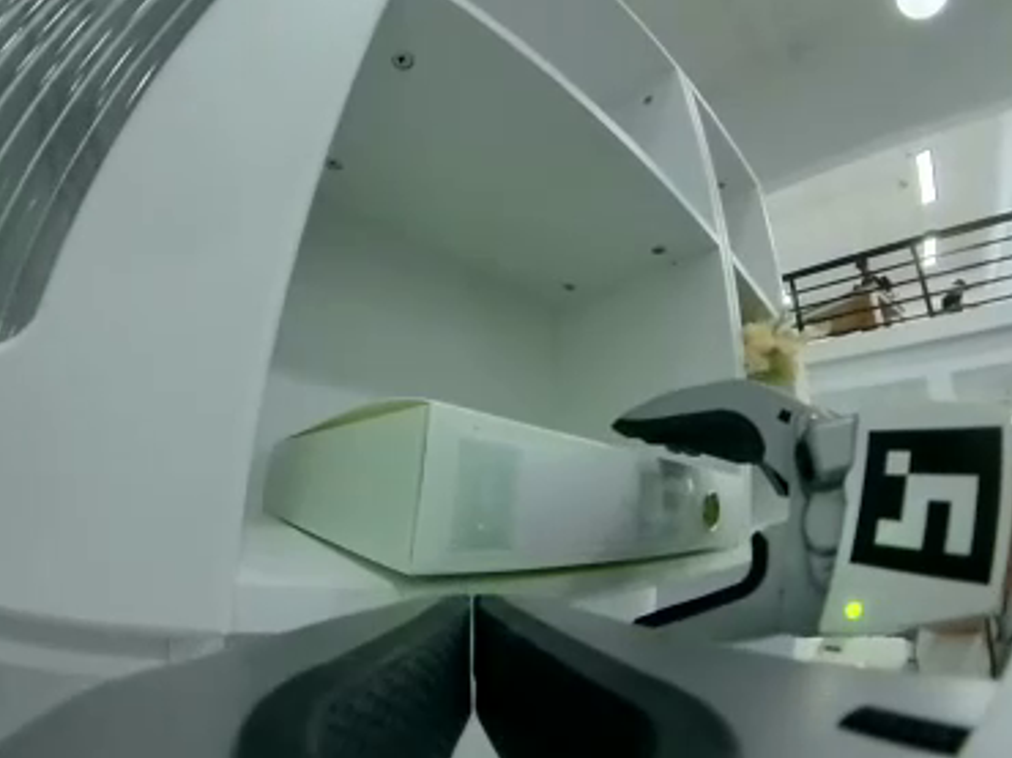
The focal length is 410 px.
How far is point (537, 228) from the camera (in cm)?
40.5
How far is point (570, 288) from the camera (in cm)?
51.7
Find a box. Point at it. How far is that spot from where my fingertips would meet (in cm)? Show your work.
Where the fingertips would meet: pixel (491, 575), depth ≈ 11.0 cm
Box: pixel (463, 488), depth ≈ 13.8 cm
Ahead = object depth − fingertip depth = 13.8 − 11.0 = 2.8 cm
Right of the fingertips ≈ -0.8 cm
Down from the fingertips ≈ -1.8 cm
Straight-line distance = √(ahead² + right² + down²) = √(2.8² + (-0.8)² + (-1.8)²) = 3.4 cm
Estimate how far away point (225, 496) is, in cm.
9.1
